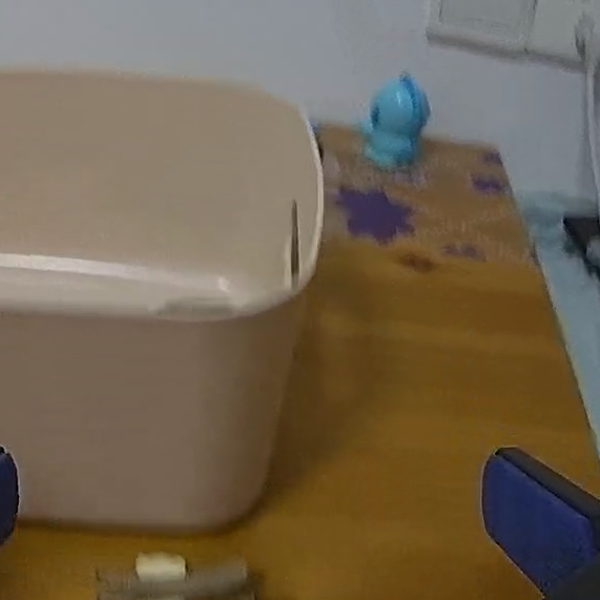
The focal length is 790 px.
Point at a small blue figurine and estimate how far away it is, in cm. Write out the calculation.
Location: (397, 118)
Edge pixels: (380, 167), (411, 77)
Span in the image = √((411 - 380)² + (167 - 77)²) = 95 px
True span ≈ 7.5 cm
Distance from the camera = focal length × true span / span in the image = 790 × 7.5 / 95 = 62.4 cm
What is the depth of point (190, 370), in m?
0.24
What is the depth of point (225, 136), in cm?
39.9
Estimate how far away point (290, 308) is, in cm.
24.0
